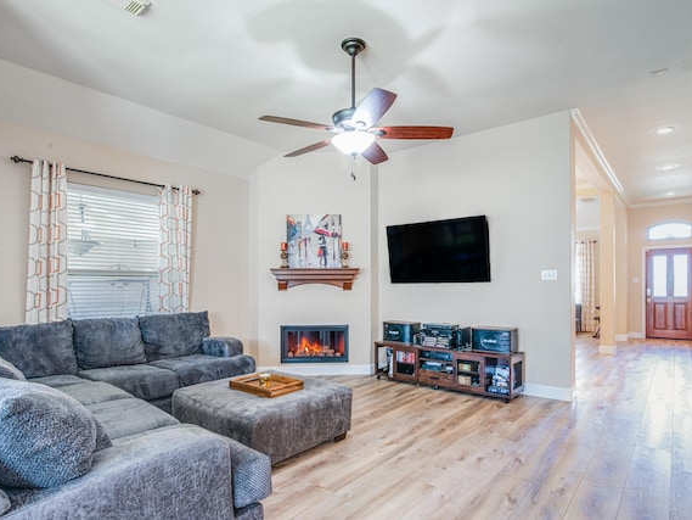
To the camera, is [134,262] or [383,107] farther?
[134,262]

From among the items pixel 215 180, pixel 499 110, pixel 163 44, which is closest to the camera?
pixel 163 44

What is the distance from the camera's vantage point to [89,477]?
1.21 meters

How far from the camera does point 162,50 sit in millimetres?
3099

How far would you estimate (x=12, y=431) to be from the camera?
1.12 meters

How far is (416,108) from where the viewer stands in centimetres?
422

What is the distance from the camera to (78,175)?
399cm

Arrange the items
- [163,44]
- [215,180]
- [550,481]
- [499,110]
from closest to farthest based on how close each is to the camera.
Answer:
[550,481]
[163,44]
[499,110]
[215,180]

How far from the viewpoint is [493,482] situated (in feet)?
8.22

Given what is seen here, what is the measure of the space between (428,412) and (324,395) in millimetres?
1353

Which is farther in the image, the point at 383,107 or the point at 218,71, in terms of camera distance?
the point at 218,71

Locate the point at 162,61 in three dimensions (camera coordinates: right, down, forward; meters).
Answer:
(-1.45, -1.57, 3.26)

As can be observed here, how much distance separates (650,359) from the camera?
6546 millimetres

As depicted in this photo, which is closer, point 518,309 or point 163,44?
point 163,44

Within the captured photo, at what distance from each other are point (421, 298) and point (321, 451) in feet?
8.95

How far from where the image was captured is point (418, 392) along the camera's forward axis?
14.8 ft

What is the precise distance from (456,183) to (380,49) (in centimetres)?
230

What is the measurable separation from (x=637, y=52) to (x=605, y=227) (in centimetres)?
492

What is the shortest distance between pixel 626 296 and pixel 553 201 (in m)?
5.91

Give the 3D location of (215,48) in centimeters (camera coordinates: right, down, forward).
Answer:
(-97, -158, 308)

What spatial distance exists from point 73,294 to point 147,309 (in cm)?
75

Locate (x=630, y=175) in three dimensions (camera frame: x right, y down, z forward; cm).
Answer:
(459, -135, 686)

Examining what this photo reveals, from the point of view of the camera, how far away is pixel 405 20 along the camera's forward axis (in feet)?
9.06
